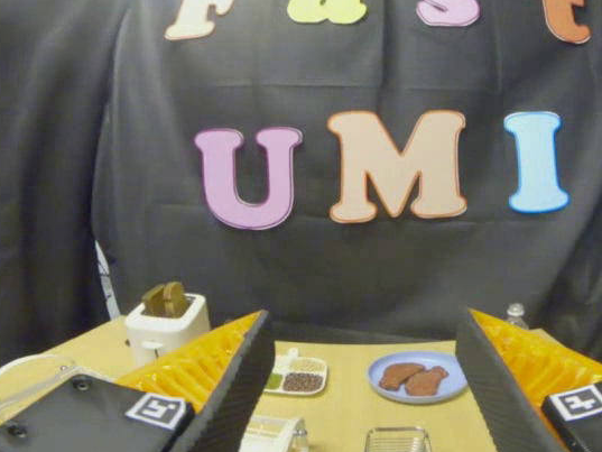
Question: Estimate the distance from the camera to the spot at x=246, y=126.
Answer: 97 cm

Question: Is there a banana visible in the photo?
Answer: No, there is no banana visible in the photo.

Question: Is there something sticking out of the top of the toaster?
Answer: Yes, brown slices are sticking out of the top of the toaster.

Question: Find the depth of the white toaster located at x=166, y=323.
Answer: 63 cm

Question: the depth at the blue plate located at x=416, y=377?
Answer: 65 cm

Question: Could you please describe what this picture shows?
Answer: Between two gripper fingers with orange pads, a light-coloured table holds a toaster, a plate of brown food pieces and other small items, in front of a dark cloth decorated with colourful letters.

Question: Camera-to-small white dish located at x=296, y=375 range?
Answer: 71 cm

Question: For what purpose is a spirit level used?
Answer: A spirit level is used to check whether a surface is horizontal or vertical.

